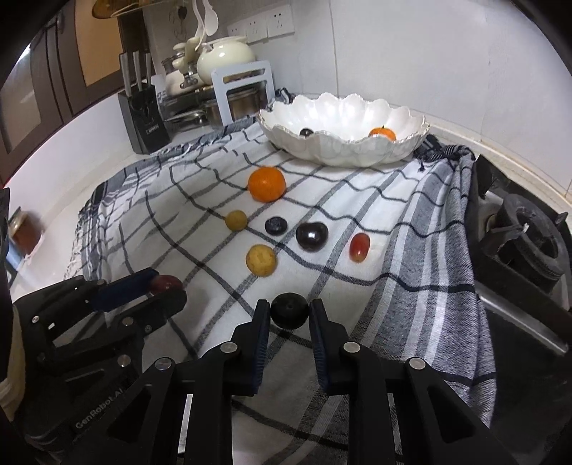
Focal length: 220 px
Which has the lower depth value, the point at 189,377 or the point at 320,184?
The point at 189,377.
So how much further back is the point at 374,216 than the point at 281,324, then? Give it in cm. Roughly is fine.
About 10 centimetres.
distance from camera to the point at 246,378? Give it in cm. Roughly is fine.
About 7 centimetres.
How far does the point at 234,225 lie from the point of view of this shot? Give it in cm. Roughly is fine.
About 22 centimetres.
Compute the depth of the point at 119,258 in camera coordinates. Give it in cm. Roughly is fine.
About 22 centimetres.
